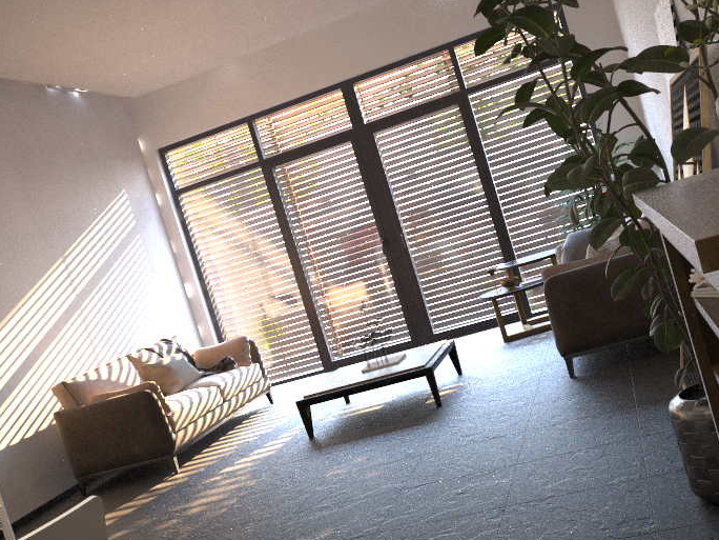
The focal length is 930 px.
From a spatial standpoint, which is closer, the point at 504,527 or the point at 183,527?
the point at 504,527

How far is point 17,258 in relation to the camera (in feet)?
25.0

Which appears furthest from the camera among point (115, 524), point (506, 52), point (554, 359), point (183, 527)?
point (506, 52)

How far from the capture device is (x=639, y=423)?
4642 mm

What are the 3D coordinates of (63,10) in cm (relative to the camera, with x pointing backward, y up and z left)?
(-653, 181, 207)

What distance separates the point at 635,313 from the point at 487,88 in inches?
164

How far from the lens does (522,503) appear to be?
13.0 ft

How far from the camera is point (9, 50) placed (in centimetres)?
702

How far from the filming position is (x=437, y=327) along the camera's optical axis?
32.6ft

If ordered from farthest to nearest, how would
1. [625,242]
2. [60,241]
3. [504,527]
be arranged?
1. [60,241]
2. [504,527]
3. [625,242]

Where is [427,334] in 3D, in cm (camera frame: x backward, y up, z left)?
(-989, -68, -72)

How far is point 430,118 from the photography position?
9.72m

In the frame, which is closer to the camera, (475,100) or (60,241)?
(60,241)

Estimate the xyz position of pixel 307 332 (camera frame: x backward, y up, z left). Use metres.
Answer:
(-10.29, -0.69, 0.58)

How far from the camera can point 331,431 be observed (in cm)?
681

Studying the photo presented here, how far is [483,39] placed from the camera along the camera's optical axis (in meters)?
3.94

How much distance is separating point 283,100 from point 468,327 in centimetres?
309

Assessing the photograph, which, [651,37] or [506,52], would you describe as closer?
[651,37]

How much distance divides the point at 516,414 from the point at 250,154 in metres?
5.52

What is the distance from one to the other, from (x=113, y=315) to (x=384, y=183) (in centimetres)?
310

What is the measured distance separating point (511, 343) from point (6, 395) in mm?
4266

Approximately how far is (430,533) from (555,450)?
984 millimetres

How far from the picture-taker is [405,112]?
31.9 ft
